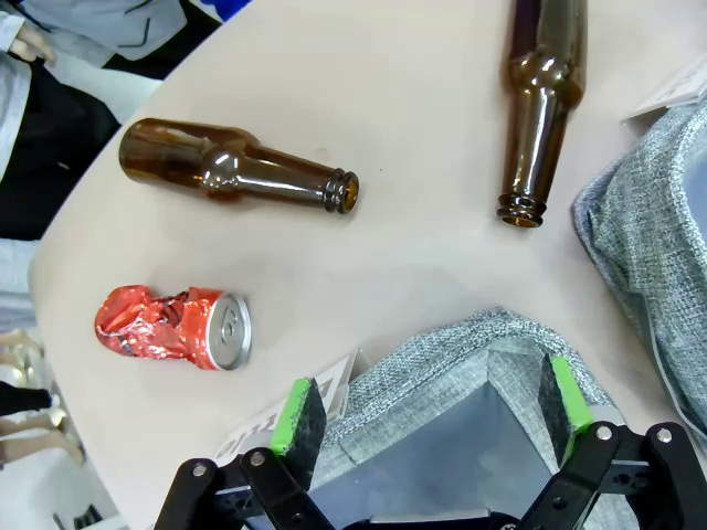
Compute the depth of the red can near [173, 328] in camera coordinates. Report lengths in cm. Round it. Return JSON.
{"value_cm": 24}
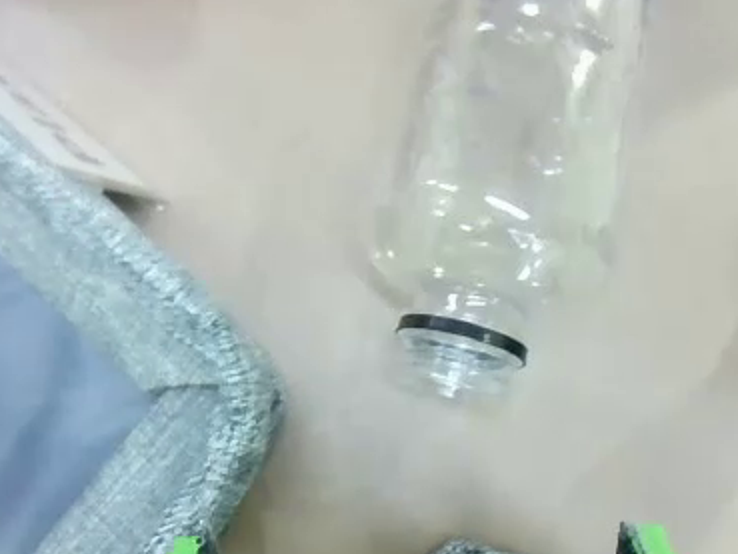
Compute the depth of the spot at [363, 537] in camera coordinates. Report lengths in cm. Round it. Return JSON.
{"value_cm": 24}
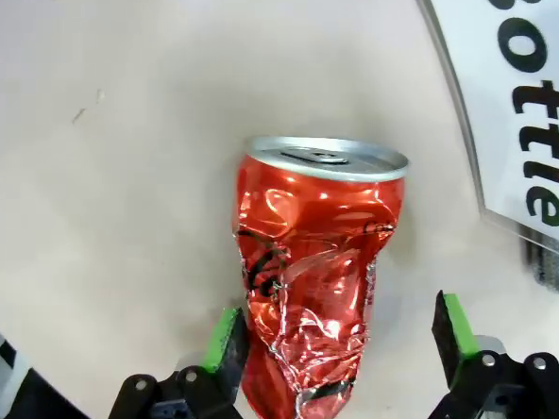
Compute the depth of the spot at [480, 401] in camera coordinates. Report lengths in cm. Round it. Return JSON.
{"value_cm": 7}
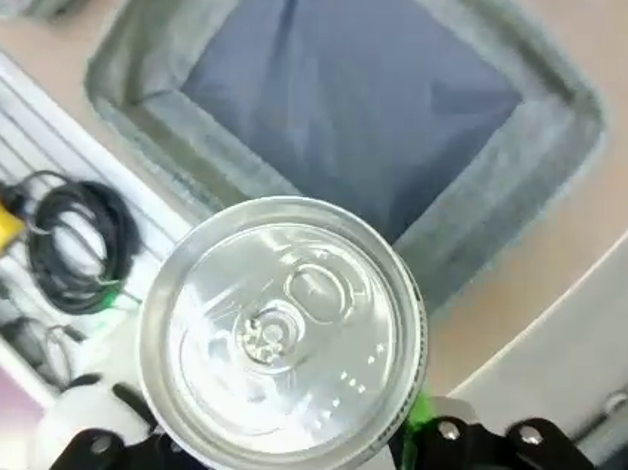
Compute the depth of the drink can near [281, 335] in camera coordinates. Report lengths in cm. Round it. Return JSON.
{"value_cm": 11}
